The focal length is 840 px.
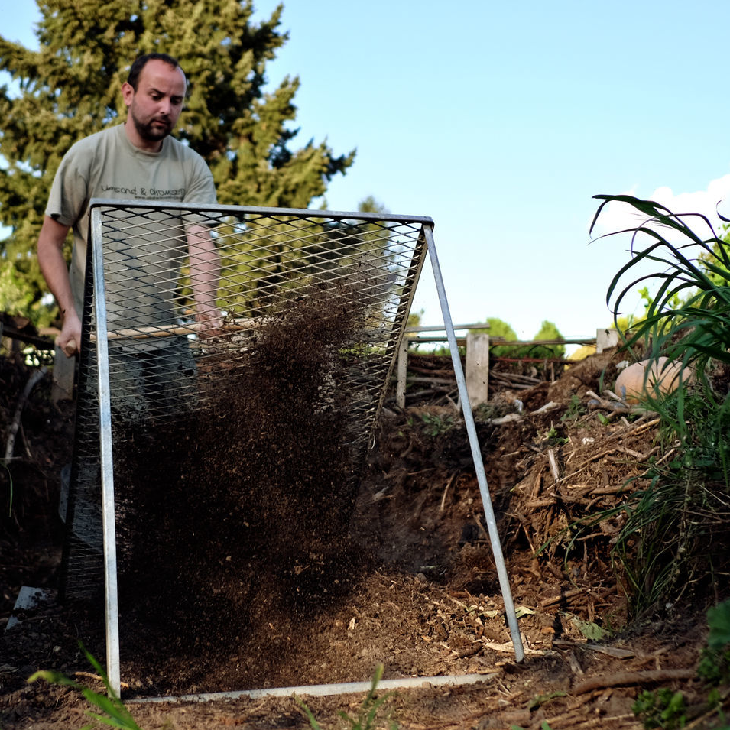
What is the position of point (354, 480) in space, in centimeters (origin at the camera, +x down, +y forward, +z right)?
(45, 325, -4)

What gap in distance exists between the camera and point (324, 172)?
1816 cm

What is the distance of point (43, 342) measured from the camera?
6429 millimetres

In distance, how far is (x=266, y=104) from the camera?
17781mm

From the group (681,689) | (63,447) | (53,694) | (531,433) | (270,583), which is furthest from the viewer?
(63,447)

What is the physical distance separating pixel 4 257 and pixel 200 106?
5.07 meters

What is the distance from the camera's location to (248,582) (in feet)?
9.67

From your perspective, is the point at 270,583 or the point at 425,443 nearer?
the point at 270,583

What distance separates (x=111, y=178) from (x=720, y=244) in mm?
2676

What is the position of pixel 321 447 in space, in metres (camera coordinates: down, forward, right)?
(0.30, 3.03, -0.16)

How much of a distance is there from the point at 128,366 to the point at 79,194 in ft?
3.97

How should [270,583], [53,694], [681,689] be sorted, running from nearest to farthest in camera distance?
[681,689], [53,694], [270,583]

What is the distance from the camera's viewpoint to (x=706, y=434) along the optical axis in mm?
2526

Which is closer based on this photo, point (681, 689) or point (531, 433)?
point (681, 689)

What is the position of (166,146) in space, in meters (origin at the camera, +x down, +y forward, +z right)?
(-1.09, 4.09, -0.99)

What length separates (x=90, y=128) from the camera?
52.9ft

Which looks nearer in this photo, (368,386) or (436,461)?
(368,386)

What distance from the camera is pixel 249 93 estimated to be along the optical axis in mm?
17894

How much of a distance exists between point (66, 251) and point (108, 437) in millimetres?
14308

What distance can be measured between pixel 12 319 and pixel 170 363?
3.32 meters

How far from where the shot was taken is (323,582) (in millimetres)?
3108

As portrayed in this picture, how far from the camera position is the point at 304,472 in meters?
3.00

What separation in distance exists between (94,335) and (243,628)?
1.15 metres
